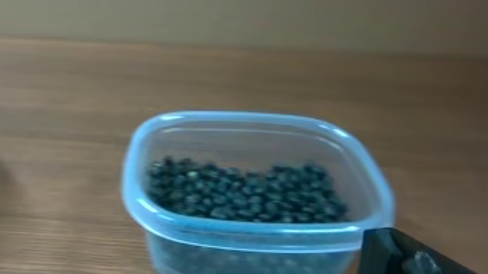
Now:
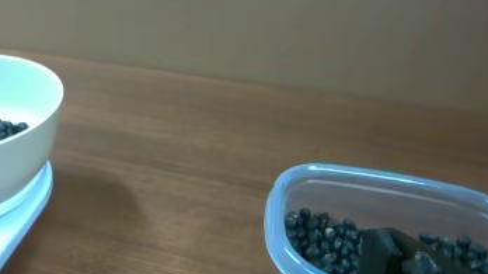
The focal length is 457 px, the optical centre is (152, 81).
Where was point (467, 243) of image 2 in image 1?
[311, 167]
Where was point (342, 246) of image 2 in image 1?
[205, 187]
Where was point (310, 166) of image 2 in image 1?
[165, 116]
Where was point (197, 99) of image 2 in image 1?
[76, 64]
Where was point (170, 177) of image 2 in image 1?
[46, 145]
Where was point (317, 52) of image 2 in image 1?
[190, 7]
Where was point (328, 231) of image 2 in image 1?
[192, 174]
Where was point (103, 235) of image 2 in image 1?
out of view
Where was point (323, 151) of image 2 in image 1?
[197, 101]
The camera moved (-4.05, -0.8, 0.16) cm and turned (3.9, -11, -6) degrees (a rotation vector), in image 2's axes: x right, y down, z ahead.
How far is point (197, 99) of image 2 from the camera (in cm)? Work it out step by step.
Match in image 1: (76, 64)
Lens distortion: small
Corrected for the turn = (76, 64) rotated by (-3.9, 11, 6) degrees = (165, 92)
Parallax in x = 165 - 197 = -32 px
Pixels from centre = 165 - 152 = 13 px
Depth = (focal length * move right - pixels from centre * move ahead) / parallax = (457 * (-4.05) - 13 * 0.16) / (-32) = (-1850.85 - 2.08) / (-32) = -1852.93 / (-32) = 57.9 cm
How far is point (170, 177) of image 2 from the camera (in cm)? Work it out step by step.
Match in image 1: (46, 145)
Lens distortion: small
Corrected for the turn = (46, 145) rotated by (-3.9, 11, 6) degrees = (127, 168)
Parallax in x = 127 - 170 = -43 px
Pixels from centre = 127 - 152 = -25 px
Depth = (focal length * move right - pixels from centre * move ahead) / parallax = (457 * (-4.05) - (-25) * 0.16) / (-43) = (-1850.85 - (-4)) / (-43) = -1846.85 / (-43) = 42.9 cm
